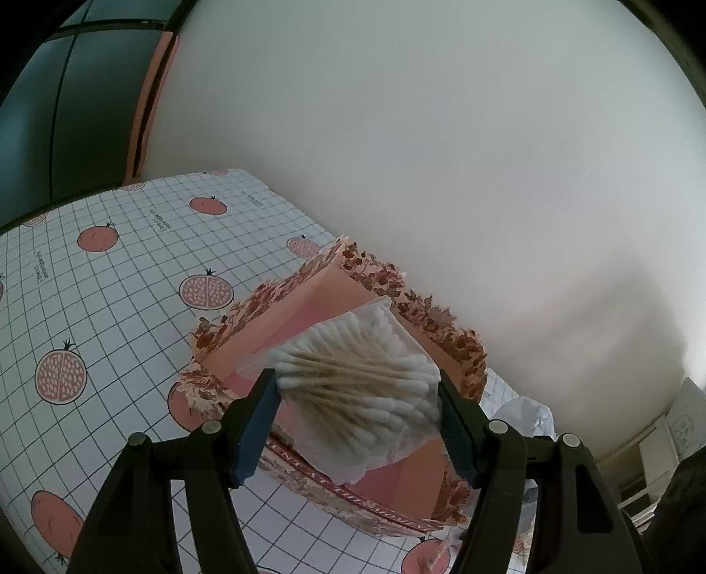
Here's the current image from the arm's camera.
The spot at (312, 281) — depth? approx. 12.6 in
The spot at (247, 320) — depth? approx. 8.2 in
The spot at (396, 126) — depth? approx. 18.2 in
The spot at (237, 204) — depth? approx. 18.4 in
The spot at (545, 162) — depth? approx. 14.2 in
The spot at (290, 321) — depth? approx. 13.4 in
